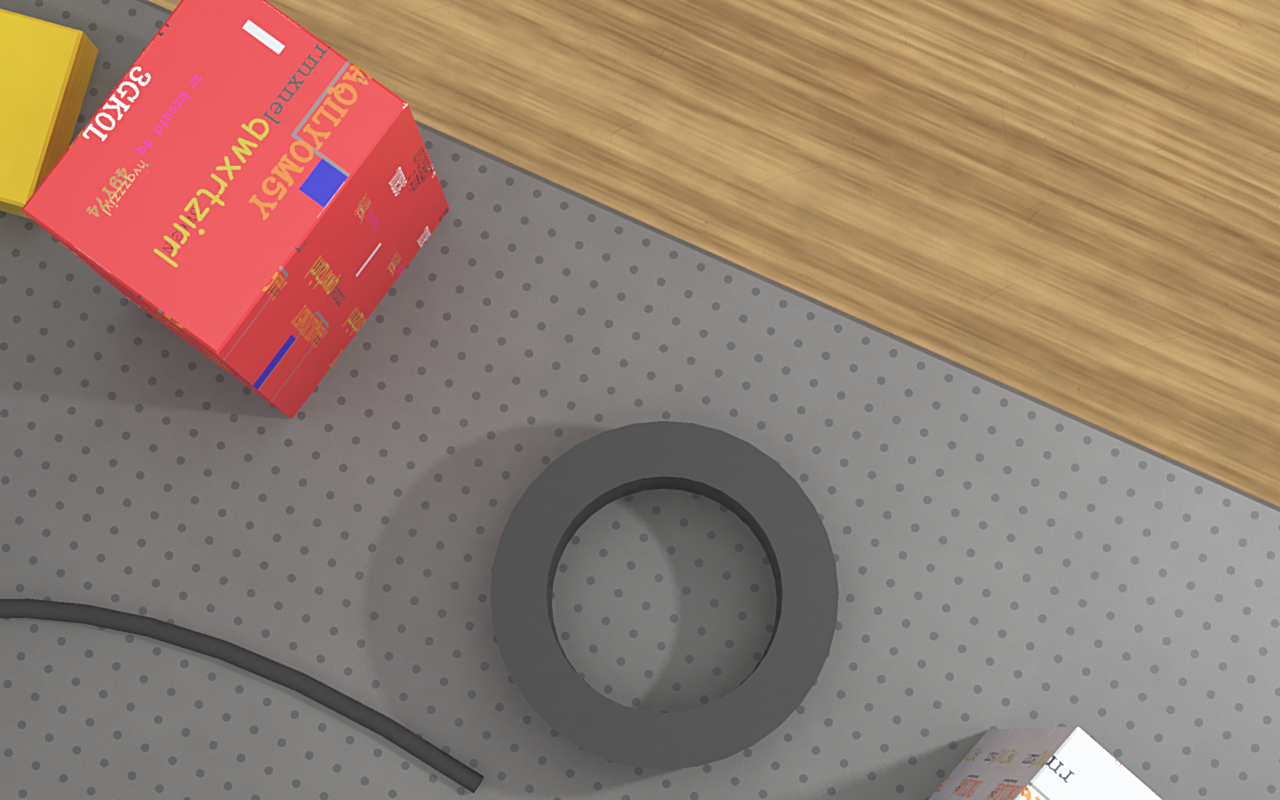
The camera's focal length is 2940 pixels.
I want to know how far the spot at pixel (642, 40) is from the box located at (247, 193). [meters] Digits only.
0.984

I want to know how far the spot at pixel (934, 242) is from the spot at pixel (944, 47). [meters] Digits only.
0.121

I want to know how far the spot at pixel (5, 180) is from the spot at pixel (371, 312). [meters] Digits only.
0.129

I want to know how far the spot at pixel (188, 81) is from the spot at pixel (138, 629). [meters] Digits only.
0.226

